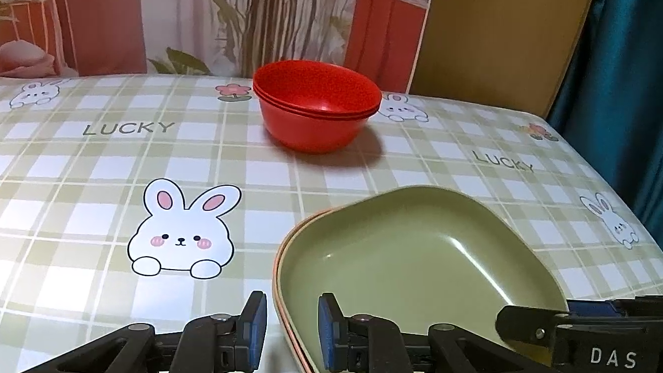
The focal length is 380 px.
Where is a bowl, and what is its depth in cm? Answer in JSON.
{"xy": [301, 85], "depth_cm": 35.1}
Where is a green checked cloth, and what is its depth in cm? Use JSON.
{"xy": [21, 209], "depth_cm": 22.8}
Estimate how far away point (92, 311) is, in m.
0.181
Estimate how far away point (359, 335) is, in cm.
10.1
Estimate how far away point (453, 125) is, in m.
0.413
